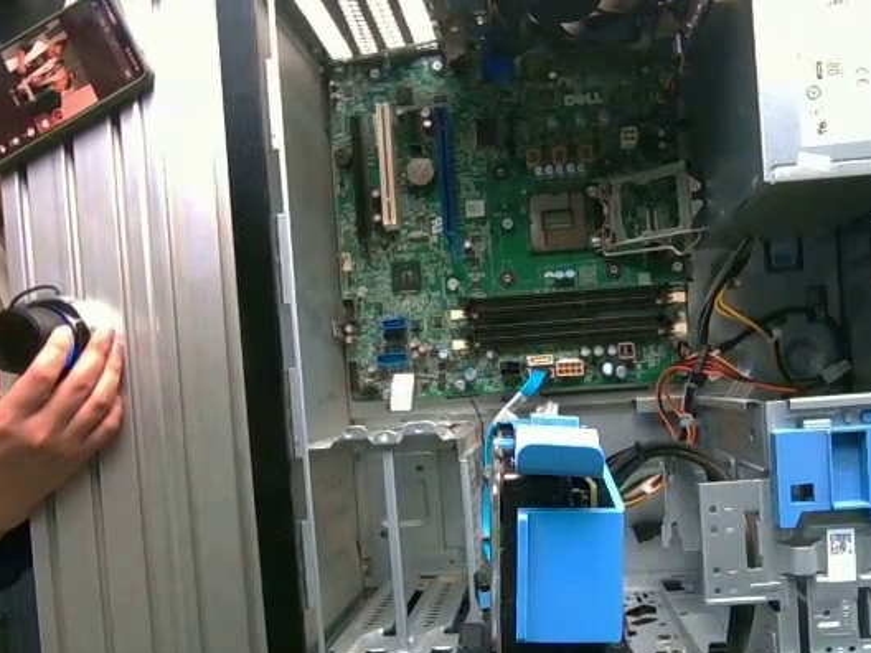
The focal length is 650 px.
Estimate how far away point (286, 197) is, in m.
0.317
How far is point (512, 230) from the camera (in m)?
0.458
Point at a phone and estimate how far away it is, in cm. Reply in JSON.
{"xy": [55, 75], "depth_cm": 49.0}
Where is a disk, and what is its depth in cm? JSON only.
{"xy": [865, 467], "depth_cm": 30.2}
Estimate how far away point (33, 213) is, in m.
0.500
